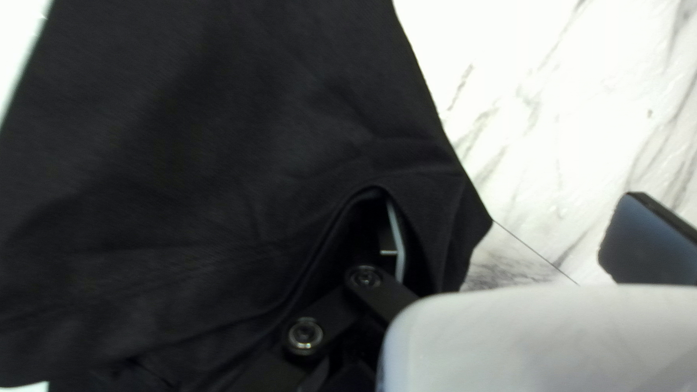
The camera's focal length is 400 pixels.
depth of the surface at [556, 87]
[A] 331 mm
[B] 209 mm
[B] 209 mm
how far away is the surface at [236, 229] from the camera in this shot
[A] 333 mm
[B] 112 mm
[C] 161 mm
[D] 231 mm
[C] 161 mm
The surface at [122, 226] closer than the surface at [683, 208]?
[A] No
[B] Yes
[B] Yes
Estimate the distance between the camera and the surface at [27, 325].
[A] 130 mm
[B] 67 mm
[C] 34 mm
[A] 130 mm
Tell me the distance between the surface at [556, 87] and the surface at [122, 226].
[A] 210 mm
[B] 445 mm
[A] 210 mm
